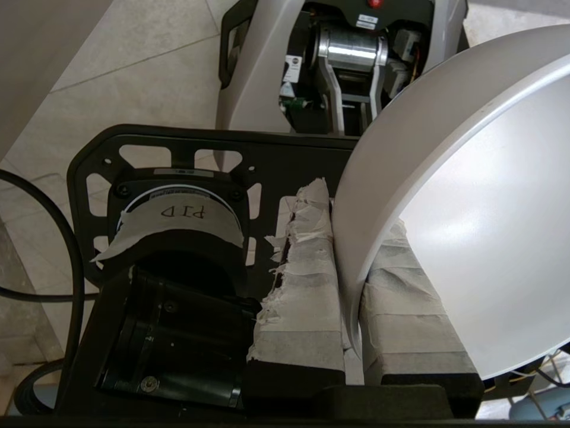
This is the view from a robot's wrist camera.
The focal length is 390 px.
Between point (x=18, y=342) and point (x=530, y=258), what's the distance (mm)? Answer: 1925 millimeters.
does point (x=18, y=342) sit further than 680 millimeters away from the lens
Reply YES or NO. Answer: YES.
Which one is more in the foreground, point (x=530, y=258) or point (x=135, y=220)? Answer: Point (x=530, y=258).
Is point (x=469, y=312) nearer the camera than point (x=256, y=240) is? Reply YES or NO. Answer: YES.
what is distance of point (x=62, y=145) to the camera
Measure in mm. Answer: 1097 millimeters.
